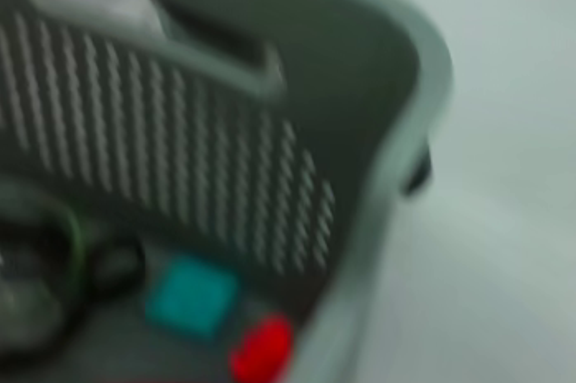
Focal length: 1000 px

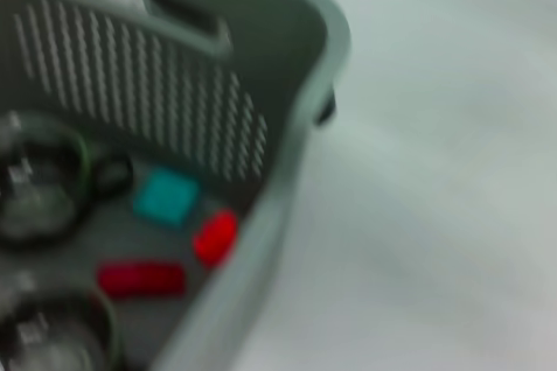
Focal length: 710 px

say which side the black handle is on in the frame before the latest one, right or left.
left
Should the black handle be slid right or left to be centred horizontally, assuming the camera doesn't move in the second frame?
right
